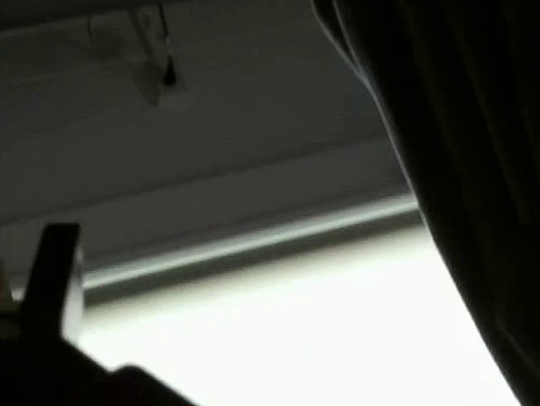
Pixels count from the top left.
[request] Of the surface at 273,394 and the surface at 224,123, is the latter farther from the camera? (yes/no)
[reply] Yes.
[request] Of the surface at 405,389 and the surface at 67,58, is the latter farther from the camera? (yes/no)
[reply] Yes.
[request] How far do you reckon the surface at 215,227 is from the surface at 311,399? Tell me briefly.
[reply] ~0.35 metres
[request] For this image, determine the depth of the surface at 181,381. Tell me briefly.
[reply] 1.32 metres from the camera.
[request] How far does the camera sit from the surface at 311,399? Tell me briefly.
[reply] Roughly 1.34 metres from the viewpoint.
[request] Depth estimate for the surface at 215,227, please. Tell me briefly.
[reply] Roughly 1.47 metres.
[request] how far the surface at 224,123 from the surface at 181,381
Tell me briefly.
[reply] 0.55 metres
